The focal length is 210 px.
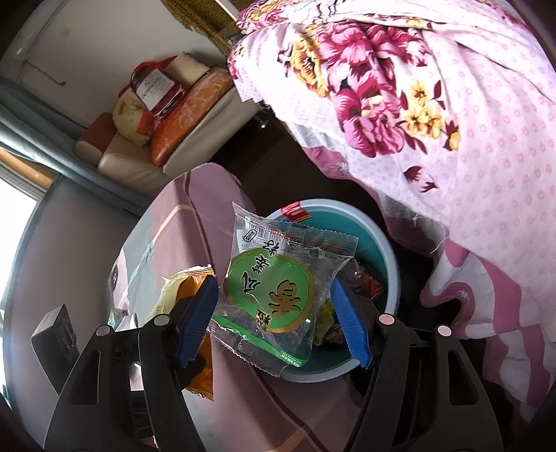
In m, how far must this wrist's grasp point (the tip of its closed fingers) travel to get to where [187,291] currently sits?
0.110

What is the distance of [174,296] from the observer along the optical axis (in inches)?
7.27

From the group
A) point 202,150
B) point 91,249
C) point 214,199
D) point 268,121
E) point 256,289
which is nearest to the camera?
point 256,289

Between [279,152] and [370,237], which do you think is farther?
[279,152]

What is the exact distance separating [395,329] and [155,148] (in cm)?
130.6

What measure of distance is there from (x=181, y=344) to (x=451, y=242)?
0.805ft

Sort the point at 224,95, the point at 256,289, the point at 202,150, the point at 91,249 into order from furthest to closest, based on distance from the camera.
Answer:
the point at 202,150
the point at 224,95
the point at 91,249
the point at 256,289

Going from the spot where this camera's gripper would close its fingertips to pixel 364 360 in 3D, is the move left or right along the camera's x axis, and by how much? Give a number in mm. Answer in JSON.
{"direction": "right", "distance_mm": 32}

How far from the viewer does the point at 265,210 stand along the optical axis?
99.4 centimetres

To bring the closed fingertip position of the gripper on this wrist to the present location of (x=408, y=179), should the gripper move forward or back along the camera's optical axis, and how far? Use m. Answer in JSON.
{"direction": "forward", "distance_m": 0.052}

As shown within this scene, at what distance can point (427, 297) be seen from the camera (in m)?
0.290

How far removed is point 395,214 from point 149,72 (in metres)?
1.521

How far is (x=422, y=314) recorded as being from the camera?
0.387 m

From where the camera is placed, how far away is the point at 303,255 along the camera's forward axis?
119 millimetres

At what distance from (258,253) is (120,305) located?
1.742ft

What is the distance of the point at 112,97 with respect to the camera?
1028 mm

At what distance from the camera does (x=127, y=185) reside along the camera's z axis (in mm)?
961

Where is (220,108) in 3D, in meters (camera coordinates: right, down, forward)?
(-0.274, -0.587, 0.948)

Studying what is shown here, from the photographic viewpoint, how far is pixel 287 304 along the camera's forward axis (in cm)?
10.8

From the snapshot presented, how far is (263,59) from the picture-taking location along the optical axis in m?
0.333

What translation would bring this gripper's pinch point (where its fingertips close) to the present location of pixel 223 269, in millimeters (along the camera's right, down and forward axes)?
(-87, 39, 214)

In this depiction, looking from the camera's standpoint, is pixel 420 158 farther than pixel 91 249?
No

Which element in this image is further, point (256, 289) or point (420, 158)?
point (420, 158)

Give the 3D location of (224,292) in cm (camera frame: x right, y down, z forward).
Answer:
(-2.9, 4.0, 11.8)

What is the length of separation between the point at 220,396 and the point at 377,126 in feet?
1.173

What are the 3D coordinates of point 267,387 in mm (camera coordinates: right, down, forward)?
(-10, 203, 209)

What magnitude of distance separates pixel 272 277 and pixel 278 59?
35.7 centimetres
